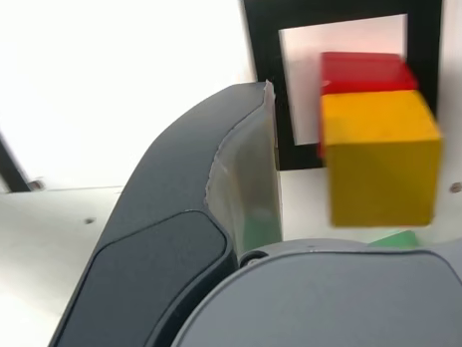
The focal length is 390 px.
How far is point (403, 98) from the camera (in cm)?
16.4
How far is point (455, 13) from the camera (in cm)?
18.8
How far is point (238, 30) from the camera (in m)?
0.201
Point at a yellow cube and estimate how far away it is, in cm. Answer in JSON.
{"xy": [381, 136], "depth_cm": 14.4}
